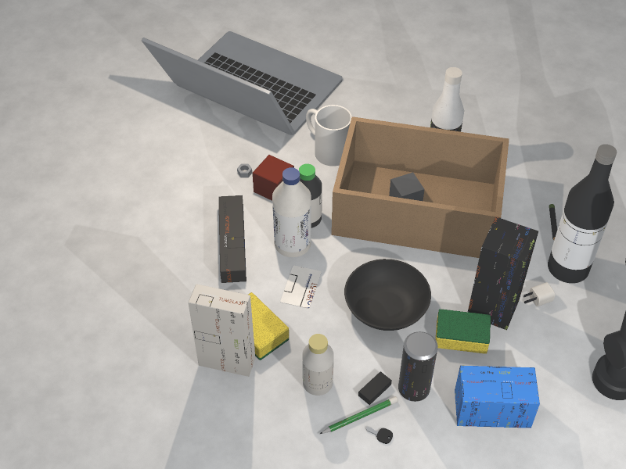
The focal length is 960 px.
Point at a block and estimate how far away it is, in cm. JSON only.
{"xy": [375, 388], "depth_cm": 158.7}
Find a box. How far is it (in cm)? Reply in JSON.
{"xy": [232, 239], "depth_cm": 176.5}
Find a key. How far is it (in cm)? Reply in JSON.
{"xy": [382, 434], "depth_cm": 154.5}
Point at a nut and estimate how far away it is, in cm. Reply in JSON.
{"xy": [244, 173], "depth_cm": 190.0}
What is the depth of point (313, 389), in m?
1.58
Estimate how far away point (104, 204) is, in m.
1.86
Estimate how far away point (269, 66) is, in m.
2.11
